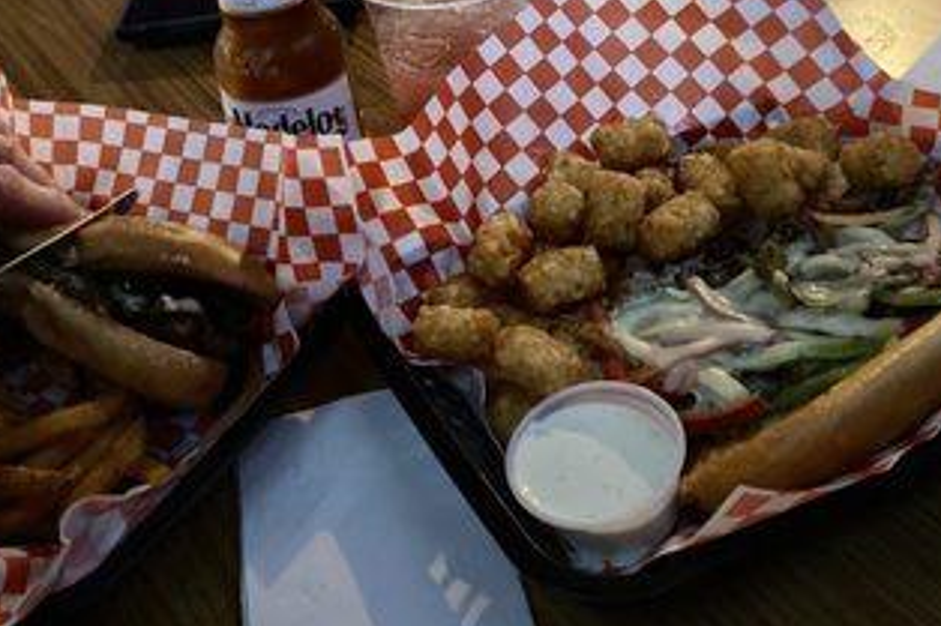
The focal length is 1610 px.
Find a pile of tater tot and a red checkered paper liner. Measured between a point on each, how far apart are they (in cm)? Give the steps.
Pile of tater tot: at (615, 232), depth ~ 63.3 cm
Red checkered paper liner: at (172, 187), depth ~ 69.4 cm
Gap in the image plane ~ 18.2 cm
Depth gap = 69.4 - 63.3 = 6.1 cm
Straight-line distance = sqrt(gap in the image plane**2 + depth gap**2) = sqrt(18.2**2 + 6.1**2) = 19.2 cm
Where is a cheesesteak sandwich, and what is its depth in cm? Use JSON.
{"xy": [909, 372], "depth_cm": 55.2}
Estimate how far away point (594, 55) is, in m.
0.717
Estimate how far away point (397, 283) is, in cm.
64.6
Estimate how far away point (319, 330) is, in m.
0.644
